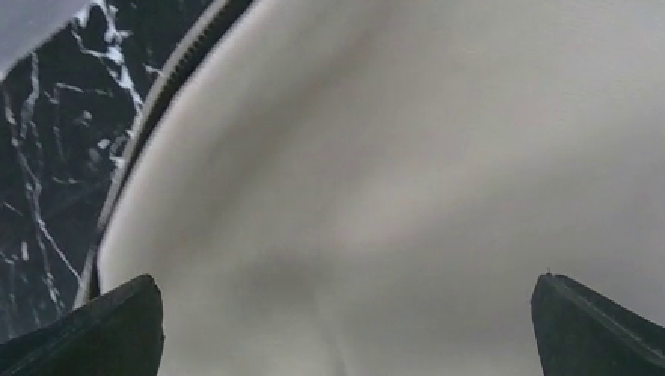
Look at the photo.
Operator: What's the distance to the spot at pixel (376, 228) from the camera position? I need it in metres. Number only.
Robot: 0.221
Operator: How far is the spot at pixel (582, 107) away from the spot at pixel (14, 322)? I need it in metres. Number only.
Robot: 0.292
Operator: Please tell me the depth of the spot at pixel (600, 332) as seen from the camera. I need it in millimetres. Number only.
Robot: 106
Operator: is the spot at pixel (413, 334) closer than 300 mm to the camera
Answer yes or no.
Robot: Yes
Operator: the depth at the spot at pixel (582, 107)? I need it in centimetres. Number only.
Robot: 19.4
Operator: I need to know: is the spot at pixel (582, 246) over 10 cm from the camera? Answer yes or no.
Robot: Yes
